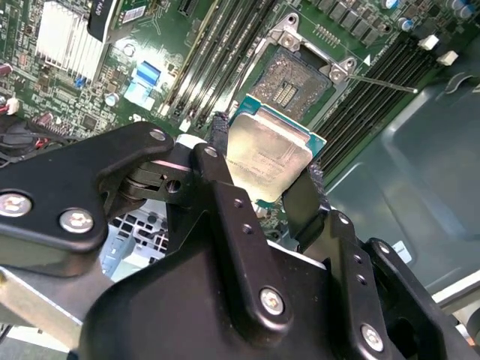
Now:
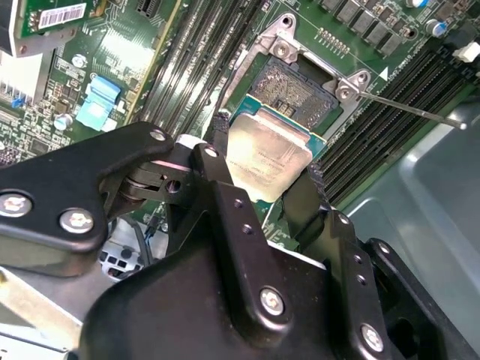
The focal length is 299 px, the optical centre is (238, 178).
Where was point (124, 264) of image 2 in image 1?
[150, 227]
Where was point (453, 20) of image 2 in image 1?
[418, 18]
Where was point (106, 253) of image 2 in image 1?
[135, 218]
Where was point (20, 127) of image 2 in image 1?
[76, 105]
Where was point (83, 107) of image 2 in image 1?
[130, 87]
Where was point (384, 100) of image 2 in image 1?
[369, 80]
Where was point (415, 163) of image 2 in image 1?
[395, 133]
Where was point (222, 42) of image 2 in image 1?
[241, 35]
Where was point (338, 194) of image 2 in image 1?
[332, 161]
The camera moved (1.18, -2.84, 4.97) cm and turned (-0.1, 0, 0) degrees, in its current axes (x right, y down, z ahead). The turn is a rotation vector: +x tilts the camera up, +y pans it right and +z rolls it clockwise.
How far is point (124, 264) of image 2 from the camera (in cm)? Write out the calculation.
Match in image 1: (150, 227)
Lens distortion: small
Without the rotation = (150, 227) rotated by (0.1, 0, 0) degrees = (150, 226)
Disparity in y = 226 - 264 = -38 px
Pixels from centre = 226 - 178 = 48 px
Depth = (focal length * move down - pixels from centre * move ahead) / disparity = (299 * (-2.84) - 48 * 4.97) / (-38) = (-849.16 - 238.56) / (-38) = -1087.72 / (-38) = 28.6 cm
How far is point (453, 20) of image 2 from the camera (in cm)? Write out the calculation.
Match in image 1: (418, 18)
Lens distortion: small
Without the rotation = (418, 18) rotated by (0.1, 0, 0) degrees = (418, 17)
Disparity in x = 418 - 453 = -35 px
Pixels from centre = 418 - 238 = 180 px
Depth = (focal length * move right - pixels from centre * move ahead) / disparity = (299 * 1.18 - 180 * 4.97) / (-35) = (352.82 - 894.6) / (-35) = -541.78 / (-35) = 15.5 cm
